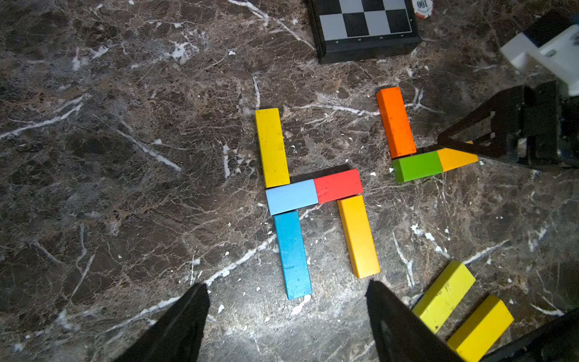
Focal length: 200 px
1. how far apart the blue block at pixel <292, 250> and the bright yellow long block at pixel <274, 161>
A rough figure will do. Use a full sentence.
Going straight from the blue block at pixel <292, 250> to the bright yellow long block at pixel <274, 161> covers 10 centimeters.
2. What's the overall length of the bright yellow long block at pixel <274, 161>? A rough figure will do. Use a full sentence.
In real life, the bright yellow long block at pixel <274, 161> is about 9 centimeters long.
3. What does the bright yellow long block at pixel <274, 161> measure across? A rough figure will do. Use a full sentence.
Side to side, the width of the bright yellow long block at pixel <274, 161> is about 3 centimeters.
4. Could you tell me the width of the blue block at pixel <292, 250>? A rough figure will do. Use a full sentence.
The physical width of the blue block at pixel <292, 250> comes out to 3 centimeters.
